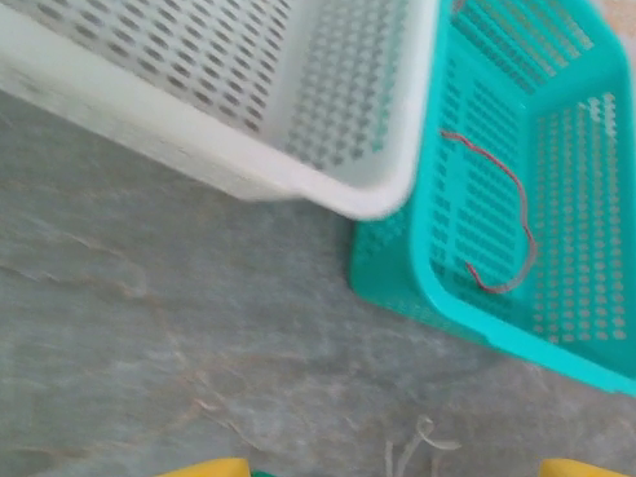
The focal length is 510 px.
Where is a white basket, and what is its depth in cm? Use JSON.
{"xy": [268, 89], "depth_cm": 32.7}
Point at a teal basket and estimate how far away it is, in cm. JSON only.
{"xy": [531, 80], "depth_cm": 52.0}
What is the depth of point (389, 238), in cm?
29.2
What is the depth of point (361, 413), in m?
0.335
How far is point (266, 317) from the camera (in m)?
0.303
